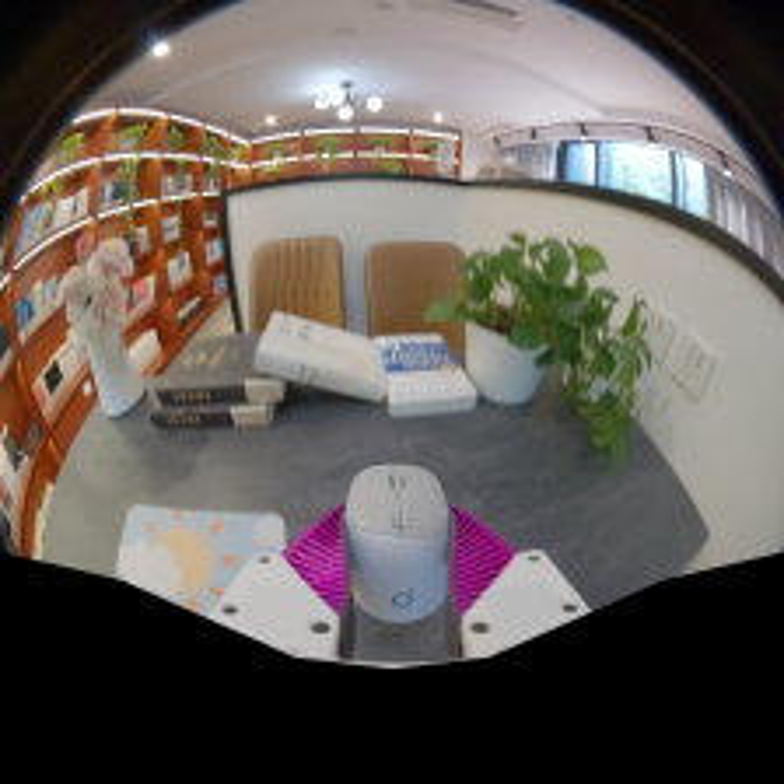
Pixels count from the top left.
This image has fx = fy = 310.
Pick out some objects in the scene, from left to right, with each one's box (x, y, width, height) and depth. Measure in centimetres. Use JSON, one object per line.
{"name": "light blue mouse pad", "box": [116, 504, 171, 112], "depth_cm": 24.8}
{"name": "dark gray book", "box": [150, 332, 137, 74], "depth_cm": 44.0}
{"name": "brown chair", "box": [248, 234, 98, 98], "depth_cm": 117.2}
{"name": "white book", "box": [252, 312, 133, 90], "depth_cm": 45.4}
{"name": "green potted plant", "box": [315, 136, 25, 36], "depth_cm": 325.7}
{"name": "brown chair", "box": [364, 242, 102, 112], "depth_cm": 102.3}
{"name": "green potted plant", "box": [371, 136, 21, 18], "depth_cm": 332.7}
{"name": "white book", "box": [374, 332, 102, 84], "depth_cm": 51.3}
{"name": "green potted plant", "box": [427, 234, 224, 238], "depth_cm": 38.0}
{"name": "white flower vase", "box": [466, 322, 80, 84], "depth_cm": 46.8}

